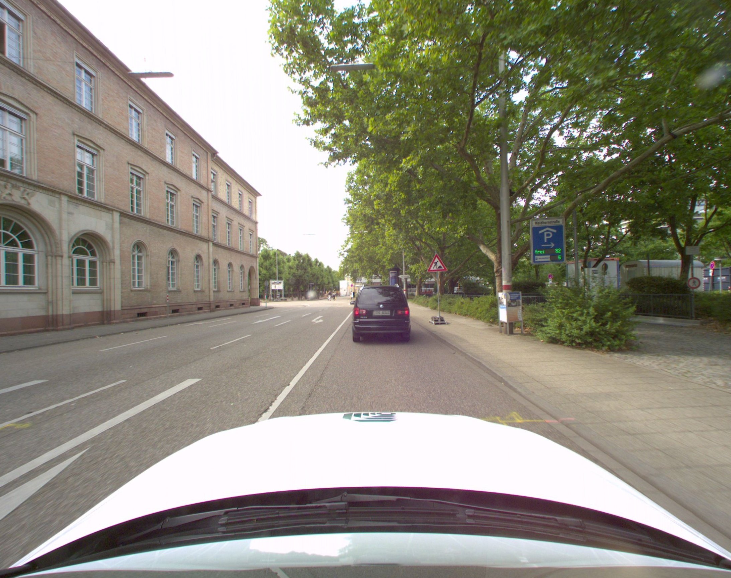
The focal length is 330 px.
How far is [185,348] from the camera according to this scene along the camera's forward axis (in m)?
8.82

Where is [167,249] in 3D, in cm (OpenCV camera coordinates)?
(-1300, -256, 2132)

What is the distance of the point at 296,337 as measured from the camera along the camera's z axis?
10.8 m

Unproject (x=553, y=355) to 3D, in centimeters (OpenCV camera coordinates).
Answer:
(393, 137, 683)

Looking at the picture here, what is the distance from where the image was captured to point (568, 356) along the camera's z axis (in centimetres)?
660

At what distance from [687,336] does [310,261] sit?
66336 mm

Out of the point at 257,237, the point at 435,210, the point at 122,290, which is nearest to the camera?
the point at 435,210

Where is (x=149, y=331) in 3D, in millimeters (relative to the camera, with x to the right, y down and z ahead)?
(-9254, 1798, 13881)

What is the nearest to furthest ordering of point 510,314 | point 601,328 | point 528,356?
1. point 528,356
2. point 601,328
3. point 510,314

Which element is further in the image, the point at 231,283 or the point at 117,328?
the point at 231,283

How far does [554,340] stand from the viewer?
8102mm

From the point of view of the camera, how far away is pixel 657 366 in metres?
5.73

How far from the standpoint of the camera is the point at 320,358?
290 inches

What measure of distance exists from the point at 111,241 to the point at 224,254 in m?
13.8

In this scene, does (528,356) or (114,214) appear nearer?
(528,356)

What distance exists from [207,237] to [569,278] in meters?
26.1

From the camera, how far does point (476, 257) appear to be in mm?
26902

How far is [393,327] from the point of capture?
8.92 m

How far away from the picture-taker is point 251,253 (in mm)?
36913

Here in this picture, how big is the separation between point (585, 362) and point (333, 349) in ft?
18.1

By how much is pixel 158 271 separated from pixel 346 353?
58.1 feet

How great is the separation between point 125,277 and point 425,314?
54.9 ft
